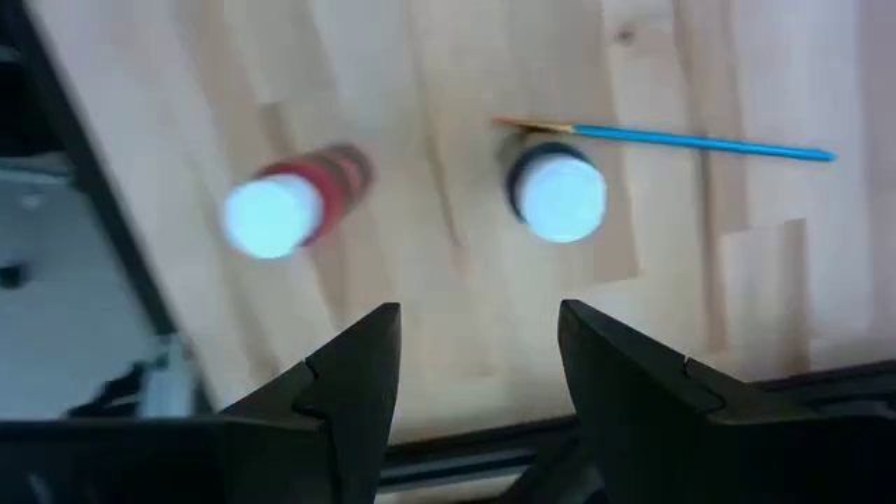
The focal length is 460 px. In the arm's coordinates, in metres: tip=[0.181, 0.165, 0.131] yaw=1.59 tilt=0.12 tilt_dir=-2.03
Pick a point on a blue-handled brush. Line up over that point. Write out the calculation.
Blue-handled brush: pixel (672, 137)
Spot straight below the gripper: (494, 203)
Offset right in the picture ≈ 0.088 m
Offset up in the picture ≈ 0.036 m
Picture right, in the arm's axes = (cos(yaw), sin(yaw)) = (cos(1.59), sin(1.59)) = (-0.019, 1.000)
Picture up, in the arm's axes = (-sin(yaw), cos(yaw)) = (-1.000, -0.019)
Move = offset right * picture right + offset up * picture up = 0.088 * (-0.019, 1.000) + 0.036 * (-1.000, -0.019) = (-0.038, 0.087) m
Target = tip + move = (0.181, 0.165) + (-0.038, 0.087) = (0.143, 0.252) m
Distance to move = sqrt((-0.038)^2 + 0.087^2) = 0.095 m
Lined up before moving (within 0.02 m)? 0.095 >= 0.02, so no
